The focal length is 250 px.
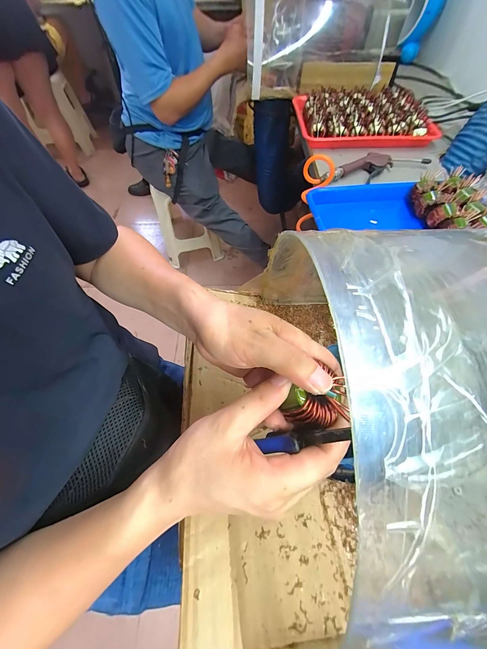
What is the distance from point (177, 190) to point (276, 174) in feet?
1.424

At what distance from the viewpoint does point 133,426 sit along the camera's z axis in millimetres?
280

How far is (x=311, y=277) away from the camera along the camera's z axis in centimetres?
32.1

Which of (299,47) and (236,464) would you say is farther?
(299,47)

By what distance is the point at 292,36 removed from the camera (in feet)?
2.180

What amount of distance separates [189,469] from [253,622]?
14.0cm

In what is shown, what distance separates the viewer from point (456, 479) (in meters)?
0.086

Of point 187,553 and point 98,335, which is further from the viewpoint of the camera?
point 98,335

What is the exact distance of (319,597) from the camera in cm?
21.1

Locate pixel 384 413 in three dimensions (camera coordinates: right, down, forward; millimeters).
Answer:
(50, 31, 90)

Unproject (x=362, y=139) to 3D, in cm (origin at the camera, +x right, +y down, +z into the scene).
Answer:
(28.6, -44.3, 60.9)

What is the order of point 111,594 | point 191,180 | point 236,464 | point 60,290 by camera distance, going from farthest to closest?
1. point 191,180
2. point 111,594
3. point 60,290
4. point 236,464

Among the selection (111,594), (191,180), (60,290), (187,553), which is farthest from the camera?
(191,180)

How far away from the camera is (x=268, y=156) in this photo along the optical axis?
1011 millimetres

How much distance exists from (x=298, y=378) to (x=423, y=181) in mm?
508

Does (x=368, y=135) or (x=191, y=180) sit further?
(x=191, y=180)

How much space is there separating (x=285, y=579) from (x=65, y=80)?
2.573 m

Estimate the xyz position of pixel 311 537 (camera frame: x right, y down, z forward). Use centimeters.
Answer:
(6.3, 19.7, 23.6)

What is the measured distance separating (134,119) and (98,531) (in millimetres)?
1105

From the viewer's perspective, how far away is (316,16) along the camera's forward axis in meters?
0.644

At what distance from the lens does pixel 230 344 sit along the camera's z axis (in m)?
0.188

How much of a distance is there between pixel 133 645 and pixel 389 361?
113.5 cm

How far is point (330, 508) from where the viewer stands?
0.254 meters
